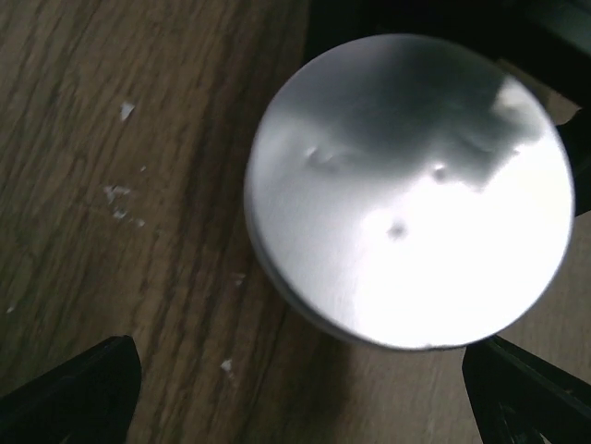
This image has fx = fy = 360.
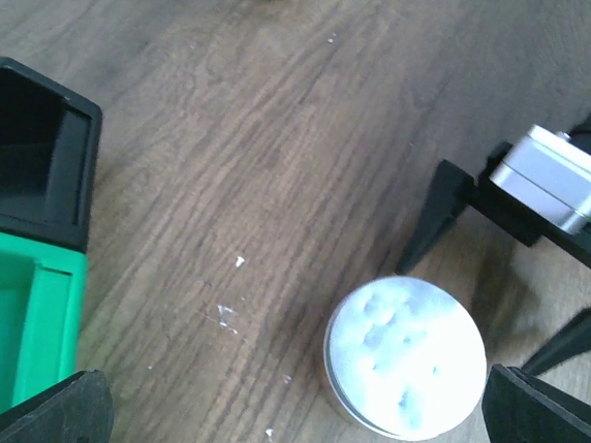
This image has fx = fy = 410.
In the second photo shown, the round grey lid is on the right.
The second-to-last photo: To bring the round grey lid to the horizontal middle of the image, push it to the left.
